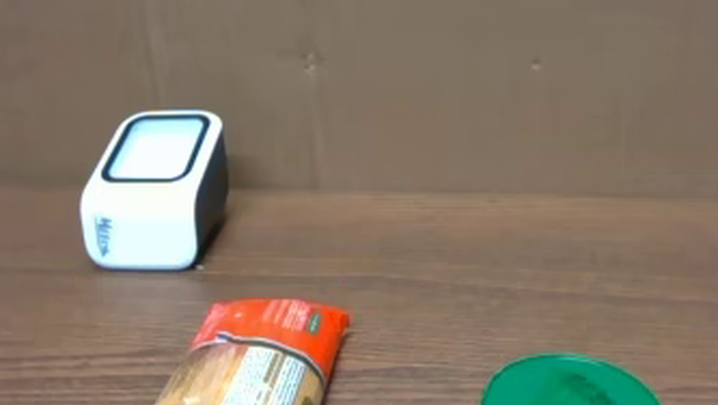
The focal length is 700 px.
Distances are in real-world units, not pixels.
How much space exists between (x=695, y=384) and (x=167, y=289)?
34.9 cm

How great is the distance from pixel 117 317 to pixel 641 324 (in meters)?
0.34

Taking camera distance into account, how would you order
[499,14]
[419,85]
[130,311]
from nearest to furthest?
1. [130,311]
2. [499,14]
3. [419,85]

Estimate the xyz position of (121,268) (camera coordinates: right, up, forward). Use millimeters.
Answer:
(-180, -50, 535)

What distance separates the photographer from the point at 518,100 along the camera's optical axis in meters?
0.59

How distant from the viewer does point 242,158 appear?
66.5 cm

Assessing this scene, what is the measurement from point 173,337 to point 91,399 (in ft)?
0.22

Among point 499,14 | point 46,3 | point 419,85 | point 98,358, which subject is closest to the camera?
point 98,358

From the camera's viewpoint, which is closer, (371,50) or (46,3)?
(371,50)

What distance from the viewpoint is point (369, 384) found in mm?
393

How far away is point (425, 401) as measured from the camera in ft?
1.24

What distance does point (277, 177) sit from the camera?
66.6cm

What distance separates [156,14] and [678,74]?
1.458 ft

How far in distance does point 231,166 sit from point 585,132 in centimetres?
32.4

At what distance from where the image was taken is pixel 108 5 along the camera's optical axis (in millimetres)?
633

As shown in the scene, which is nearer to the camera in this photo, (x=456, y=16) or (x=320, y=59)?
(x=456, y=16)

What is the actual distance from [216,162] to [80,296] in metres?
0.14

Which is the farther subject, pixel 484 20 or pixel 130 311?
pixel 484 20

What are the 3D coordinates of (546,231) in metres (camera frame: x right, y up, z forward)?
(0.148, -0.023, 0.549)

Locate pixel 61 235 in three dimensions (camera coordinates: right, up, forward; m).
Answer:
(-0.253, -0.029, 0.601)

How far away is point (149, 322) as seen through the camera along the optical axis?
1.533ft

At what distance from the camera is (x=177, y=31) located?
2.062 ft

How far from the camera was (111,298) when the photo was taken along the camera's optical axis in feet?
1.64
